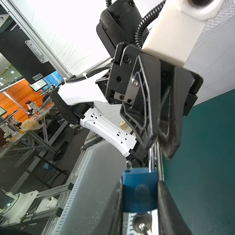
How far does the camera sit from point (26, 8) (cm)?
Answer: roughly 60.6 centimetres
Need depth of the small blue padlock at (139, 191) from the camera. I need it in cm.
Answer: roughly 8.0 centimetres
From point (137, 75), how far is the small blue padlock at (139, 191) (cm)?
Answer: roughly 8.6 centimetres
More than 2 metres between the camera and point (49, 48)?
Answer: no
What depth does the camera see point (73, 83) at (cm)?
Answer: roughly 34.9 centimetres
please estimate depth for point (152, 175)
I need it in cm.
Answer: roughly 8.7 centimetres
